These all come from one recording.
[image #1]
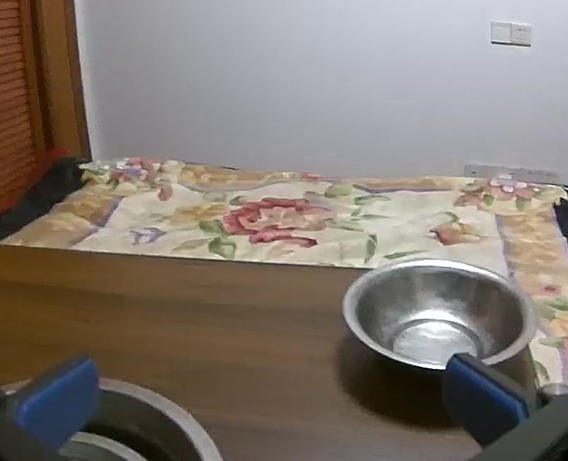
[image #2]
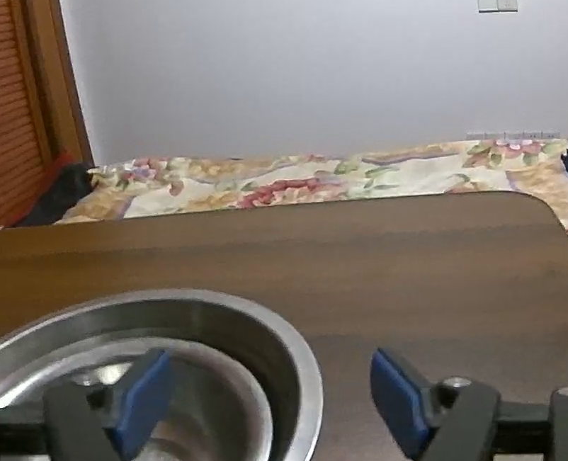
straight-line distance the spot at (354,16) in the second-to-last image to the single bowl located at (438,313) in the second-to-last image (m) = 1.89
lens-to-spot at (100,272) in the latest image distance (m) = 0.43
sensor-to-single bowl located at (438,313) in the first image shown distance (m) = 0.39
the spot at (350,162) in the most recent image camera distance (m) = 1.49
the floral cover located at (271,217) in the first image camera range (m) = 1.32
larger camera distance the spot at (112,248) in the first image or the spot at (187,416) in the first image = spot at (112,248) in the first image
